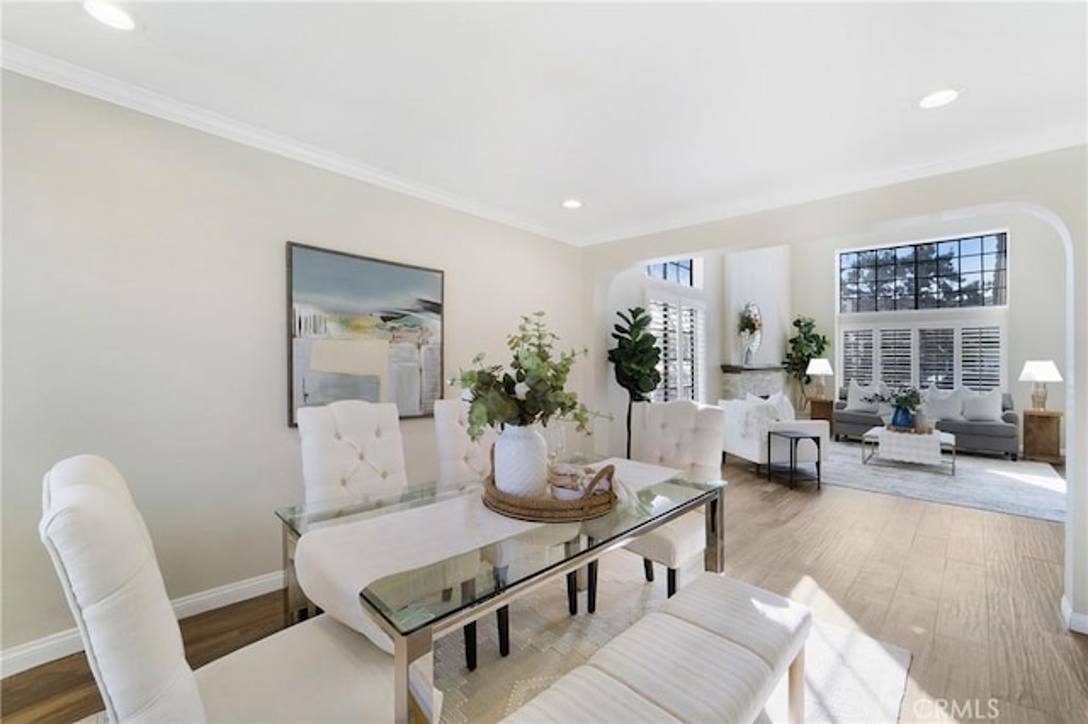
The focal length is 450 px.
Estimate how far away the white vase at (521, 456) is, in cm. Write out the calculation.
Edge pixels: (522, 426), (522, 497)
Real size ~ 27.3 cm
Size in the image = 497 - 426 = 71 px
Distance = focal length * real size / size in the image = 450 * 27.3 / 71 = 173.0 cm
